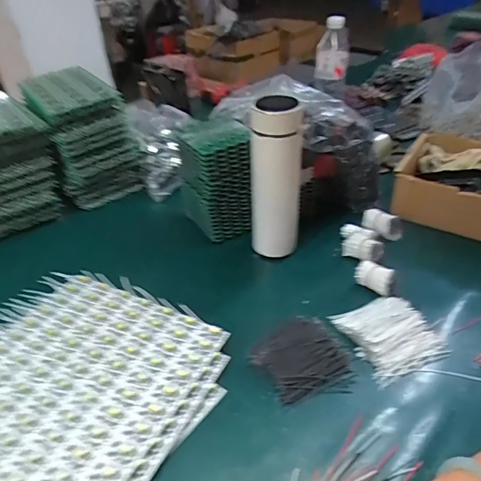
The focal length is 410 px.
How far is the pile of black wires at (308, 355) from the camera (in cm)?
46.4
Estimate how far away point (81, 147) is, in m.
0.71
